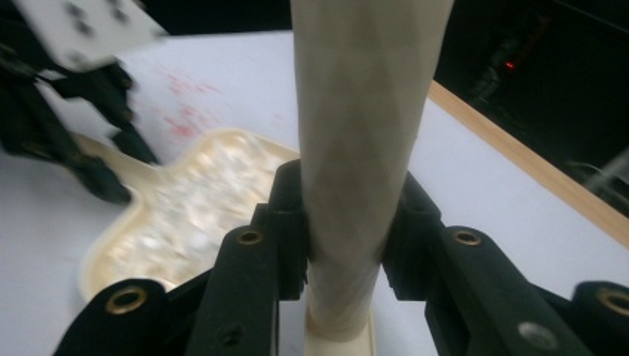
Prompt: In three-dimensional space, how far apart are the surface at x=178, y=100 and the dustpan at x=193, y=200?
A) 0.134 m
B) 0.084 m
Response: A)

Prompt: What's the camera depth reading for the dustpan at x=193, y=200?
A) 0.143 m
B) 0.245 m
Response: B)

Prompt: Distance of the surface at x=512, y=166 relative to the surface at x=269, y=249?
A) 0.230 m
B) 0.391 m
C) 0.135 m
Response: B)

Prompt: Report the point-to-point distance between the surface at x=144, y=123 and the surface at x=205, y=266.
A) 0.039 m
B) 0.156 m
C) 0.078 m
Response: B)

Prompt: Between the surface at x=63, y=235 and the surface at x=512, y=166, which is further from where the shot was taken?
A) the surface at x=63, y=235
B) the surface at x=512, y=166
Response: B)

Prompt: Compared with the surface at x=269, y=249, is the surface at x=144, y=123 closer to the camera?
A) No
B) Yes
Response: A)

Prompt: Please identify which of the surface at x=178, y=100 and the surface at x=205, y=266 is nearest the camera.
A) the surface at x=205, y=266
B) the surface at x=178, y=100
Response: A)

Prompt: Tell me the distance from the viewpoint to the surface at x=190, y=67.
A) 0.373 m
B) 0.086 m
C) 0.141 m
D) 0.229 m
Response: A)

